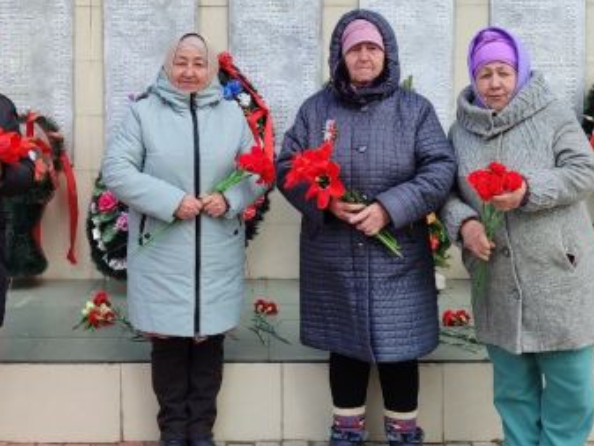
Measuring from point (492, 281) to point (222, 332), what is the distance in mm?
959

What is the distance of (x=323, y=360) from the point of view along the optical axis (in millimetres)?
3690

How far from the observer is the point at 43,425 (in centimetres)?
364

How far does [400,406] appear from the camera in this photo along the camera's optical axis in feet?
10.8

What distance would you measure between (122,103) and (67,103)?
0.32 metres

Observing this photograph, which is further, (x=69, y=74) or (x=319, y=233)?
(x=69, y=74)

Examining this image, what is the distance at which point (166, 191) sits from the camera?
3106 mm

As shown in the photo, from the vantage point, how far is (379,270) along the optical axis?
3130 millimetres

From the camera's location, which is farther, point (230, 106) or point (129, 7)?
point (129, 7)

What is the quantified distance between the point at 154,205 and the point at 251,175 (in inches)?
14.4

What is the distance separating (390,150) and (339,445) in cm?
109

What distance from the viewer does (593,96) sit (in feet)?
17.6

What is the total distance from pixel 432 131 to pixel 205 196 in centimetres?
83

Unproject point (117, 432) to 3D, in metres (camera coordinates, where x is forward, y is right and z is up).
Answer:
(3.67, -0.72, -0.83)

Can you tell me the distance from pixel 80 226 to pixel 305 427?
2238 millimetres

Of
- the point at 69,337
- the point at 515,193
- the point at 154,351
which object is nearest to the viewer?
the point at 515,193

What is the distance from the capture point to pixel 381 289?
10.2 ft

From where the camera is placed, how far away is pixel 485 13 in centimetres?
529

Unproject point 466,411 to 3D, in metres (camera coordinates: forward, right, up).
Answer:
(3.71, 0.67, -0.74)

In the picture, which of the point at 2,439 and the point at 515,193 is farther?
the point at 2,439

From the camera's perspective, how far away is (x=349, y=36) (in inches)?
120

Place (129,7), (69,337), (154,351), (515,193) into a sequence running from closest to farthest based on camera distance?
(515,193), (154,351), (69,337), (129,7)

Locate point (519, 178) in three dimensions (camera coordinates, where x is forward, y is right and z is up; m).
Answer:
(2.84, 0.69, 0.14)
